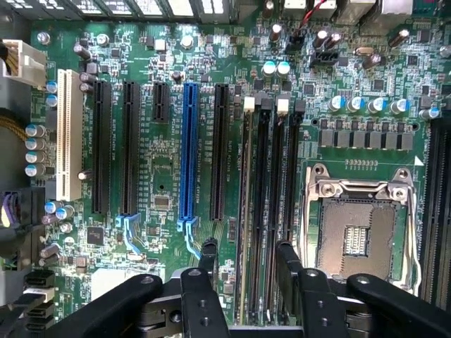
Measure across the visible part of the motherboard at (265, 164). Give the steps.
True size ≈ 27.1 cm
Edge pixels: (27, 169), (427, 161)
Apparent size = √((427 - 27)² + (169 - 161)²) = 400 px
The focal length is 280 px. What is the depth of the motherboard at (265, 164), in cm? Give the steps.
Depth = focal length · true size / apparent size = 280 · 27.1 / 400 = 19.0 cm
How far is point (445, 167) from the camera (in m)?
0.183
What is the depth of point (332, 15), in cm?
17.9
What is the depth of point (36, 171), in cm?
18.9
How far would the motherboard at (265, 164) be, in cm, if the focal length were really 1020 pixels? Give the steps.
Depth = focal length · true size / apparent size = 1020 · 27.1 / 400 = 69.1 cm
